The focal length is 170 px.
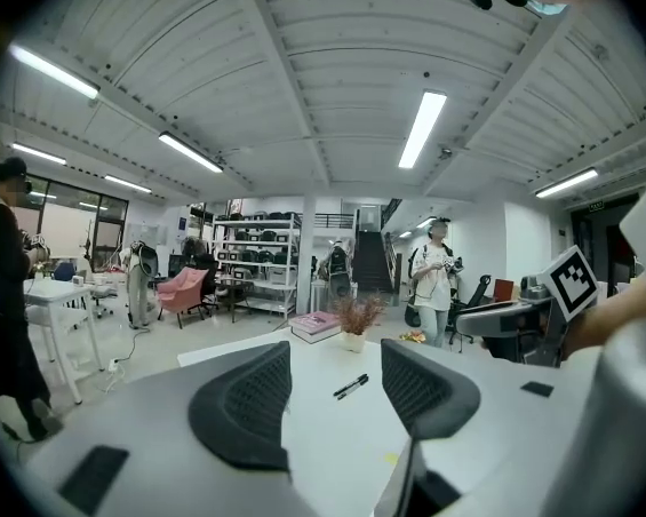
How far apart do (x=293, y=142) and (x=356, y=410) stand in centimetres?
293.3

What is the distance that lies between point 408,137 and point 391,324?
2980 mm

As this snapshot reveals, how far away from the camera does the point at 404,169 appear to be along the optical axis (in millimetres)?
2676

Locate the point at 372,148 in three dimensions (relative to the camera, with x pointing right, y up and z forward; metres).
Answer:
(0.716, 1.668, 2.267)

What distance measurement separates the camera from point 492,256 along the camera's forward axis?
2316 mm

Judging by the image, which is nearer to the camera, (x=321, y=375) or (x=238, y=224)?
(x=321, y=375)

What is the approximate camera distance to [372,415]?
322mm

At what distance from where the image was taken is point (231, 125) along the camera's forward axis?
1.862 meters

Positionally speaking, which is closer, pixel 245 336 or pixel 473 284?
pixel 245 336

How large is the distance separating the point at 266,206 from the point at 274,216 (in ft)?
6.467

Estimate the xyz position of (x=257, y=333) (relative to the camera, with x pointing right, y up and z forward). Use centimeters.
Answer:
(-96.8, -109.6, 235.4)

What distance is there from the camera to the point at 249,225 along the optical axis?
11.733 feet

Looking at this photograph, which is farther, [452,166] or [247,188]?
[247,188]

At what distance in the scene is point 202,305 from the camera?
292.1 cm

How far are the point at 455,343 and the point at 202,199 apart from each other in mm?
6333

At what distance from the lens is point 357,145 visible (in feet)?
7.432

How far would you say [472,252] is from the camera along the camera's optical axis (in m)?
2.895
